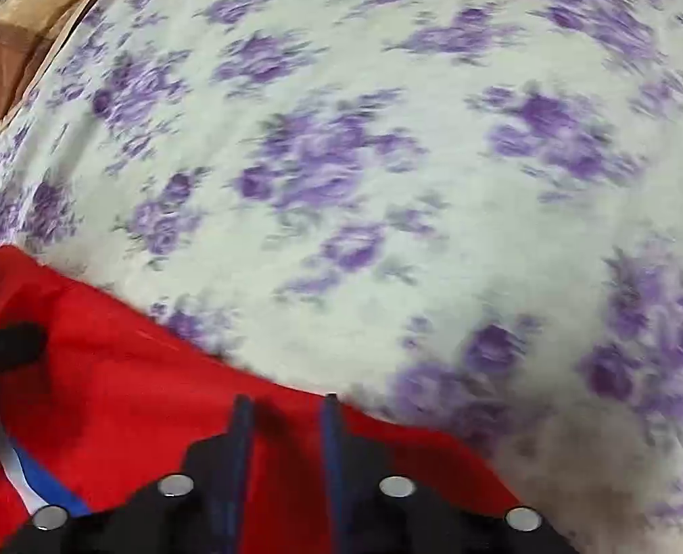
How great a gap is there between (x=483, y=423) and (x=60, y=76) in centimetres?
40.0

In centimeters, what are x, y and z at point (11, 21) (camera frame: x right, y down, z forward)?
(-35.3, -30.0, 28.8)

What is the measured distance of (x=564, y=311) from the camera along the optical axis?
0.118 metres

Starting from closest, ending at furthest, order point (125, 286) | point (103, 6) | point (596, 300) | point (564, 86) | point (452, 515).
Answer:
point (452, 515)
point (596, 300)
point (564, 86)
point (125, 286)
point (103, 6)

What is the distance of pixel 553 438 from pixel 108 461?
0.508 feet

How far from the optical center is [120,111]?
0.228 meters

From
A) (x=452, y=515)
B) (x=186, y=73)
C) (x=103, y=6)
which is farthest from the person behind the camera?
(x=103, y=6)

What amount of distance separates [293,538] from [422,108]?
0.521 ft

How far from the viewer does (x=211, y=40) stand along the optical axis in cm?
22.4

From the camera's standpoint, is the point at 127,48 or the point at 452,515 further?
the point at 127,48

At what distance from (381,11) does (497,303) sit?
6.56 inches

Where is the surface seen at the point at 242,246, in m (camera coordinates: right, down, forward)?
(-0.039, -0.012, 0.162)

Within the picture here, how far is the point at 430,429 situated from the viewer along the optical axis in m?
0.115

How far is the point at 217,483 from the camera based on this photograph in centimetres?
7.6

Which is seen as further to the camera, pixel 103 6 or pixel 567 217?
pixel 103 6

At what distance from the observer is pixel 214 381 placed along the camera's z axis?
5.14 inches

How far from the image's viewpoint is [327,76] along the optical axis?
18.2cm

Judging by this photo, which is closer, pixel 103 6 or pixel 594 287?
pixel 594 287

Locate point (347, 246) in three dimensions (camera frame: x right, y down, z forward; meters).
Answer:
(0.002, -0.011, 0.145)

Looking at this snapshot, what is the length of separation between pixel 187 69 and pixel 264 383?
19.9cm

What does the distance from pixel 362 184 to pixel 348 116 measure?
0.038 metres

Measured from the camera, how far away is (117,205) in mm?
199

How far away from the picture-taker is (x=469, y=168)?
14.1 centimetres
